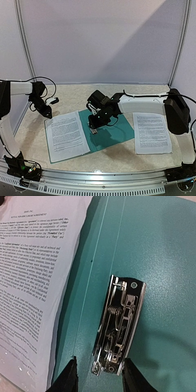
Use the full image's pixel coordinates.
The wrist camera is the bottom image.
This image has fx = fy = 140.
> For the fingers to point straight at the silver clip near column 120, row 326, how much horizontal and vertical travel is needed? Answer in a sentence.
You'd go 0.019 metres to the right and 0.009 metres up.
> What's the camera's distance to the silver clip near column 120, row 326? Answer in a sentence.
The camera is 0.122 metres from the silver clip near column 120, row 326.
